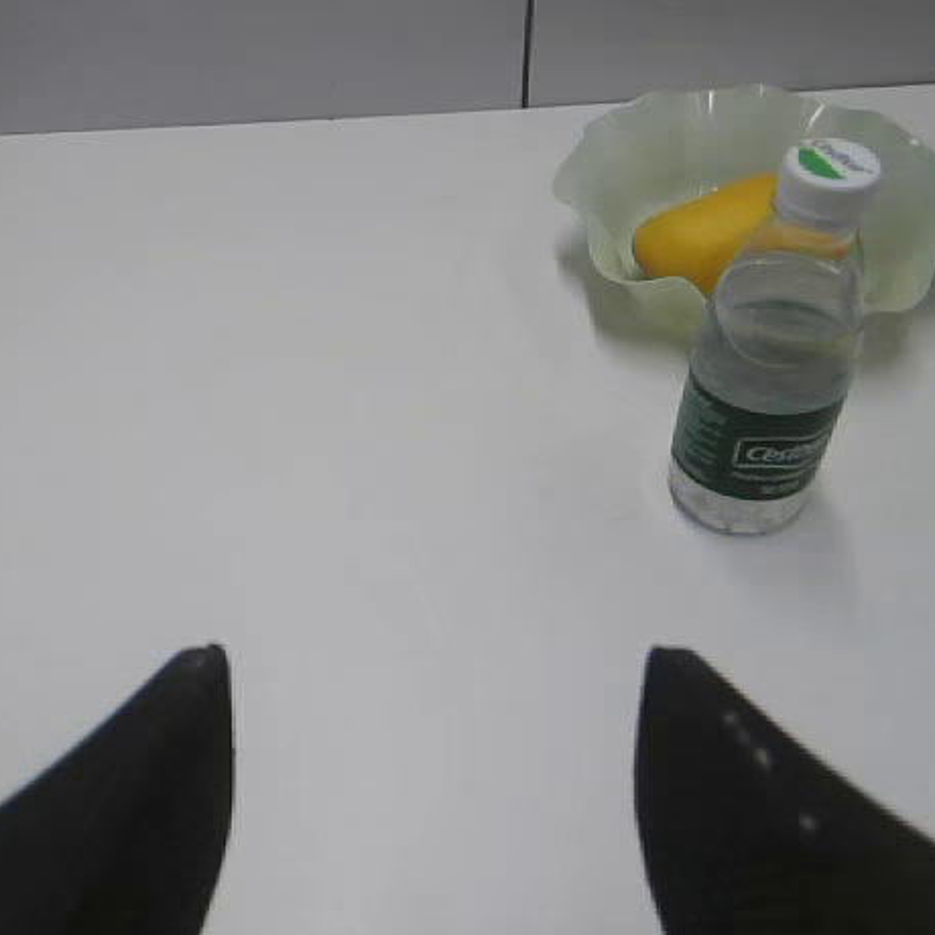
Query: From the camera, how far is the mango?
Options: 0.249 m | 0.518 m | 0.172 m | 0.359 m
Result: 0.518 m
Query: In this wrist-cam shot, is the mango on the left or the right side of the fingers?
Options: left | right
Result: right
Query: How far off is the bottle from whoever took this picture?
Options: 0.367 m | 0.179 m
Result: 0.367 m
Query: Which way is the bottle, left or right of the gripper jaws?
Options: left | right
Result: right
